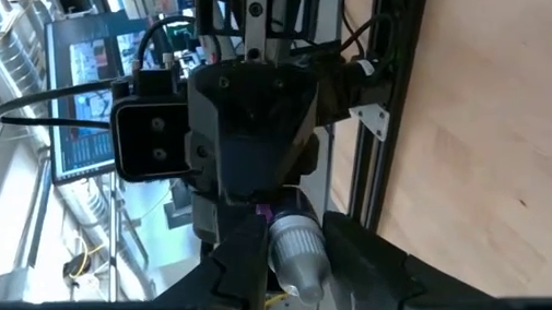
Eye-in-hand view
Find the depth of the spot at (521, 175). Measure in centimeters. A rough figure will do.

34 centimeters.

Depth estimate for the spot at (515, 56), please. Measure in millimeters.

317 millimeters.

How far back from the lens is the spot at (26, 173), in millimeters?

4018 millimeters.

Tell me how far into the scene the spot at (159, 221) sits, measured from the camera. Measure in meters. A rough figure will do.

4.92 meters.

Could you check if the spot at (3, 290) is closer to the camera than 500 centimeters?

Yes.

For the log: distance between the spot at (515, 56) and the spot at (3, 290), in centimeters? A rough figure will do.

409 centimeters.

